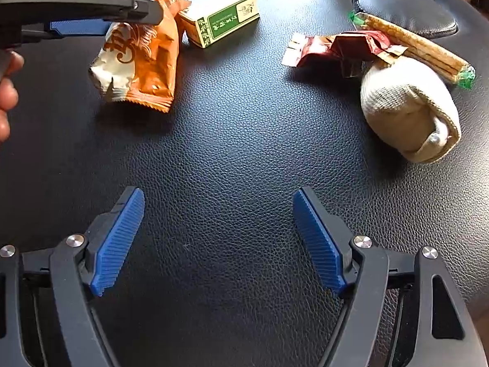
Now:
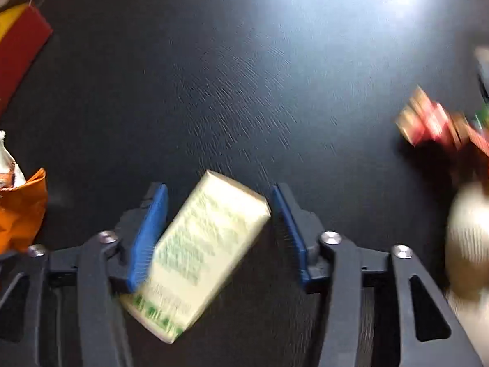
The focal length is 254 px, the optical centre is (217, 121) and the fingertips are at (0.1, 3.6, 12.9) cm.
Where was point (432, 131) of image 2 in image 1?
[316, 53]
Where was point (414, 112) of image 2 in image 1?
[294, 48]
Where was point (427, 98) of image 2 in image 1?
[303, 34]
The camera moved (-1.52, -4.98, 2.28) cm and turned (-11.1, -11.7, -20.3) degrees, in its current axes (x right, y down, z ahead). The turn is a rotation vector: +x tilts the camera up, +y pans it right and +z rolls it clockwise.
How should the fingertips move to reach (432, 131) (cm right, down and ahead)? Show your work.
Match in image 1: (316, 53)
Lens distortion: too large to triangulate
Estimated depth ≈ 11.1 cm
Right of the camera ≈ 12.9 cm
Down from the camera ≈ 0.6 cm
From the fingertips = (right, down, depth) - fingertips = (12.9, 0.6, 11.1) - (0.1, 3.6, 12.9) = (12.8, -3.0, -1.8) cm
Would closing now pinch that exact spot? no
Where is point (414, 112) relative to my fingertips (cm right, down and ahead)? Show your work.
Match in image 1: (294, 48)
Lens distortion: large, but it mostly cancels out here
With the camera's turn undone = (294, 48) rotated by (11.1, 11.7, 20.3) degrees = (397, 29)
Disparity in y = 29 - 112 = -83 px
Pixels from centre = 29 - 121 = -92 px
Depth = (focal length · move down - pixels from centre · move ahead) / disparity = (254 · (-4.98) - (-92) · 2.28) / (-83) = (-1264.92 - (-209.76)) / (-83) = -1055.16 / (-83) = 12.7 cm
Right of the camera ≈ 12.7 cm
Down from the camera ≈ -0.6 cm
From the fingertips = (right, down, depth) - fingertips = (12.7, -0.6, 12.7) - (0.1, 3.6, 12.9) = (12.6, -4.2, -0.2) cm
Would closing now pinch that exact spot? no
